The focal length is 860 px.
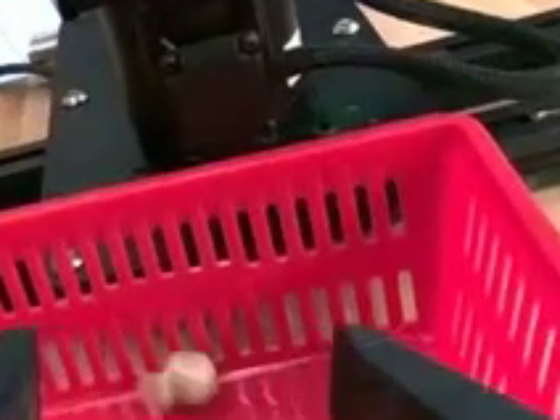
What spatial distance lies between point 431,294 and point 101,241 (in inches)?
3.21

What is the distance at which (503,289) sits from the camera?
18.0 centimetres

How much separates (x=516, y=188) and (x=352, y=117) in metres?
0.092

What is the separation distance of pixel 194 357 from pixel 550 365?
8.8 cm

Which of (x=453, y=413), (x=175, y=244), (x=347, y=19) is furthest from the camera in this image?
(x=347, y=19)

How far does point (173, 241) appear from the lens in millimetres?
206

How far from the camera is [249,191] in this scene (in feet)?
0.668

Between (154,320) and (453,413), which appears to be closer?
(453,413)

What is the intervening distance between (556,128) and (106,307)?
14.5cm

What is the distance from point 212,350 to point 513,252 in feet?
0.273

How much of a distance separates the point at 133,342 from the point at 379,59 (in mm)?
109

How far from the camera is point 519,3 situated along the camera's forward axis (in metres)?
0.379

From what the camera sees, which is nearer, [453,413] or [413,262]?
[453,413]

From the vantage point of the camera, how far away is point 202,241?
207 mm

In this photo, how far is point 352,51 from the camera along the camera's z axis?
0.847 ft

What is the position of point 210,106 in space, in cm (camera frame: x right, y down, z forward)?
(-2.0, -2.8, 23.5)

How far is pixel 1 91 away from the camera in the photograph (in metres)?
0.401

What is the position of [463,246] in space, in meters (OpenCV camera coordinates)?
(0.039, 0.008, 0.199)

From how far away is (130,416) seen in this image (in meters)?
0.215

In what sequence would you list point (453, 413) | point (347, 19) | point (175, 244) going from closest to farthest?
point (453, 413) < point (175, 244) < point (347, 19)

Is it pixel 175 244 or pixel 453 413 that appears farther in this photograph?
pixel 175 244

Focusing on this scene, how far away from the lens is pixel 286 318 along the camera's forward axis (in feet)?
0.724

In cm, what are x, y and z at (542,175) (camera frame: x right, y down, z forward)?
(7.6, -1.0, 27.3)
